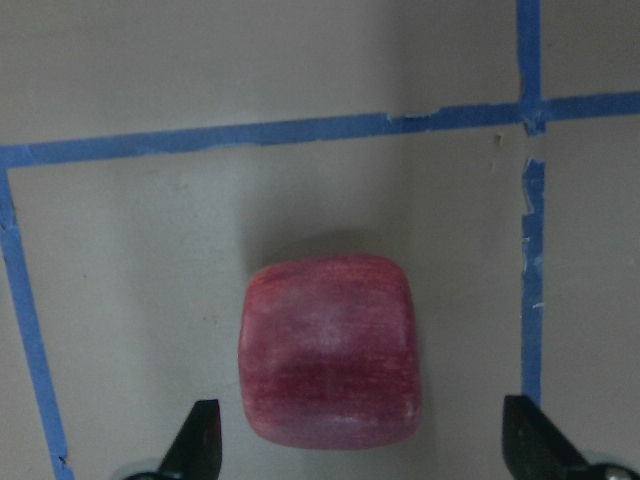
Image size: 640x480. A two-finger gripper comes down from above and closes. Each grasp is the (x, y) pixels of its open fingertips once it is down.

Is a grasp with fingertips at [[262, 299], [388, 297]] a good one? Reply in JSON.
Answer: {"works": false, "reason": "too_narrow"}

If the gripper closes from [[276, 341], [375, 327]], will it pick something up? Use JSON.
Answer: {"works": false, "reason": "too_narrow"}

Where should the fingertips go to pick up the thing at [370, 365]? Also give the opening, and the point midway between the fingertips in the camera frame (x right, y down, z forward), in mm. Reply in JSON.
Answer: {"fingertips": [[218, 338], [439, 341]], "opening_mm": 89, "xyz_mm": [3, 40, 188]}

